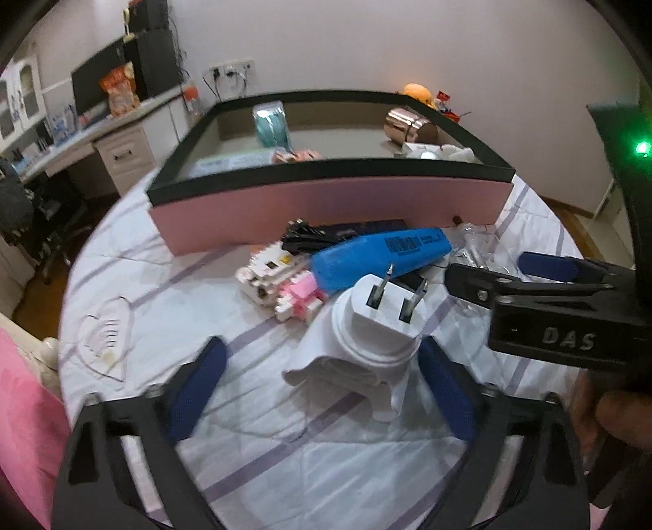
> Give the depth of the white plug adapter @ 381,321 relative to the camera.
80mm
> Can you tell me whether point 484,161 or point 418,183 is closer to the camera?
Point 418,183
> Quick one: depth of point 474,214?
178mm
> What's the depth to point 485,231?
182mm
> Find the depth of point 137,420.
50mm
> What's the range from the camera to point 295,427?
98mm
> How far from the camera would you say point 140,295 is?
141mm
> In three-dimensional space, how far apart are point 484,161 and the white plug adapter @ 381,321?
206mm
